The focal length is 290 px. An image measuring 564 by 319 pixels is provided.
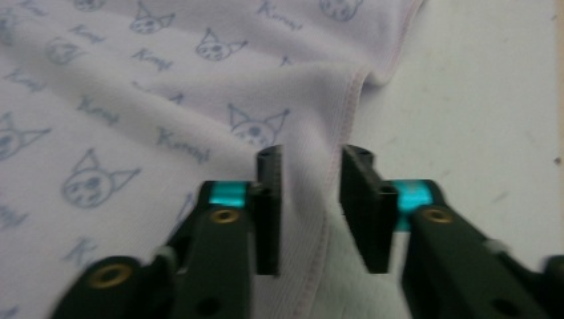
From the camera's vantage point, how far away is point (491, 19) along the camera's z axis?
192 mm

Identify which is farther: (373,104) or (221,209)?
(373,104)

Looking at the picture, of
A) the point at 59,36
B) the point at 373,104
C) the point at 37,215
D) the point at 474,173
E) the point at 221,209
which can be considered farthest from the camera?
the point at 59,36

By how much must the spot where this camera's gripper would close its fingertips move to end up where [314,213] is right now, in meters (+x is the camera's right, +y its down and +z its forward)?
(0.002, 0.012, -0.016)

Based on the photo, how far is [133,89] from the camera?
0.444 ft

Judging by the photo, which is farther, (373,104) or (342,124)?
(373,104)

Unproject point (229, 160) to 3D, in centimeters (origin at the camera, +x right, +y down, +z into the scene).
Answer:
(-2.0, 0.0, 10.9)

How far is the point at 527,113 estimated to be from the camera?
0.482 ft

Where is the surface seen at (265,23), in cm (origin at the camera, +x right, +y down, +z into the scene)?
(-1.0, -8.1, 17.2)

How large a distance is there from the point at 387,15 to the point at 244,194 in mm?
155

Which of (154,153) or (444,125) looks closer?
(154,153)

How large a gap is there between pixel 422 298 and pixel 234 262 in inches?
1.72

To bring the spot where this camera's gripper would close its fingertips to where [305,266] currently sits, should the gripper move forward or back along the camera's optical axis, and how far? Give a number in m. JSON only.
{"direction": "back", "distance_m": 0.024}

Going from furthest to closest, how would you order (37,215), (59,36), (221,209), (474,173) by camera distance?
(59,36) → (474,173) → (37,215) → (221,209)

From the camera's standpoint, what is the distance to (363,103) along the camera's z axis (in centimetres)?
14.9

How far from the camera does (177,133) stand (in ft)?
0.39

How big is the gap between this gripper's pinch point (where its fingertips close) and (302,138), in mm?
15

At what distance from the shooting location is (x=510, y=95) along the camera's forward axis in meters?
0.15

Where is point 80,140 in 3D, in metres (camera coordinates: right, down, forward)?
(-0.083, -0.008, 0.119)

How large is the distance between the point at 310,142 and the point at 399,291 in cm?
6.2

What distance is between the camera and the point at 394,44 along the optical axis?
0.17m

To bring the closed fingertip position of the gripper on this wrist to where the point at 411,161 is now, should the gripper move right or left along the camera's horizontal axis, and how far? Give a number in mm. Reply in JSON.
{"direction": "right", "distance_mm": 50}

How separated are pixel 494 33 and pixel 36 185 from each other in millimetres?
253

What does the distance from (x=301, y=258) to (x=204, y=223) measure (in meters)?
0.04

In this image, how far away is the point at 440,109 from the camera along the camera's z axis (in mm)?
148

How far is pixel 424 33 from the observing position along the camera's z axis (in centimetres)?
18.2

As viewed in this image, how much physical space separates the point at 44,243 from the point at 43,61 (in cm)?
11.8
